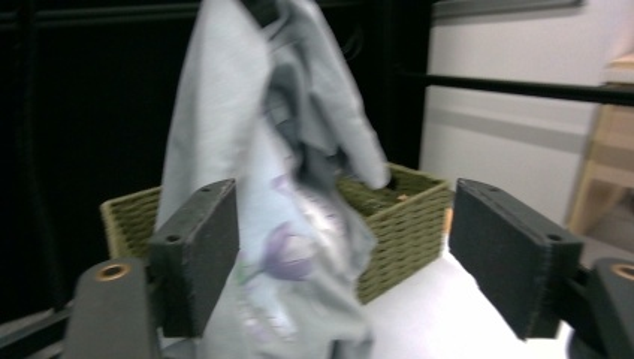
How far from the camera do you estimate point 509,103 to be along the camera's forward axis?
1382mm

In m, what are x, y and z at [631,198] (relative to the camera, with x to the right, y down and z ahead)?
(1.623, 0.091, 1.657)

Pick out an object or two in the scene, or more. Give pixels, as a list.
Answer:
- pale grey garment (287, 262)

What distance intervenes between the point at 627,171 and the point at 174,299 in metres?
1.591

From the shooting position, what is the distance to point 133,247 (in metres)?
0.459

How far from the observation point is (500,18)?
4.293 ft

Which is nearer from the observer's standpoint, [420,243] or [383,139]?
[420,243]

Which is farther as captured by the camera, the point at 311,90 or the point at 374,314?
the point at 374,314

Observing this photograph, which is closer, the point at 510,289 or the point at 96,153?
the point at 510,289

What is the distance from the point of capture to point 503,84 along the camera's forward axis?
42.79 inches

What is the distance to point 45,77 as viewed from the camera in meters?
0.884

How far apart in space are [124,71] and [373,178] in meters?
1.027

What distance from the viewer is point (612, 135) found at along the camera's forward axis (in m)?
1.161

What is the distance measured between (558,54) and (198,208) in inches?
60.03

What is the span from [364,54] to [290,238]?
4.899 ft

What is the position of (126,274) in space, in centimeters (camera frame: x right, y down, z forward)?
(-3.7, 1.9, 6.4)

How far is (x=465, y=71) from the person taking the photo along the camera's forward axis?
147.1 centimetres

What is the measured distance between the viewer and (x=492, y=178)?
1.524 m
